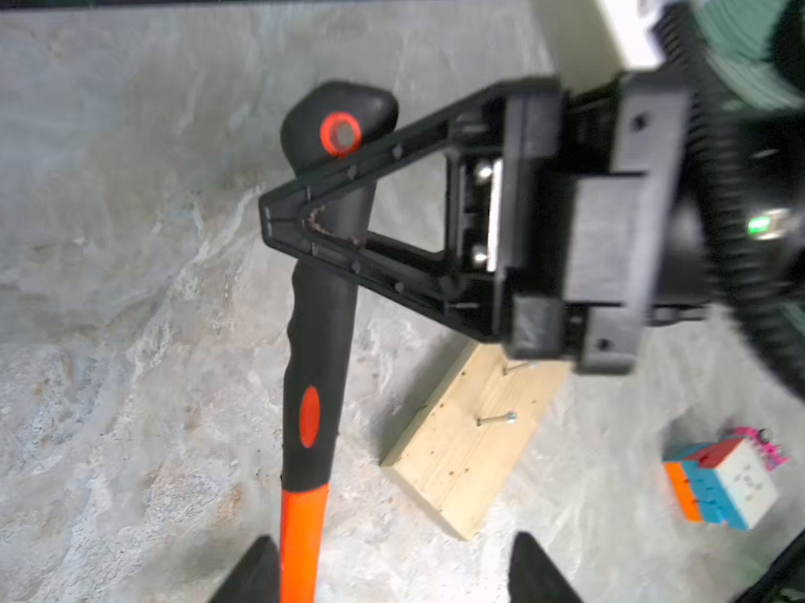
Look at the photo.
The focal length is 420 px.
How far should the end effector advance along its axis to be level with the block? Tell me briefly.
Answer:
Around 18.0 centimeters forward.
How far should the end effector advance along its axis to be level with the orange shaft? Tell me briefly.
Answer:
Around 4.9 centimeters forward.
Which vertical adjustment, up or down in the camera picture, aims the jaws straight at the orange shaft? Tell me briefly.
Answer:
Should be down.
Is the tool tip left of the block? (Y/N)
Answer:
Y
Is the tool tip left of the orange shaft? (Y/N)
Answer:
N
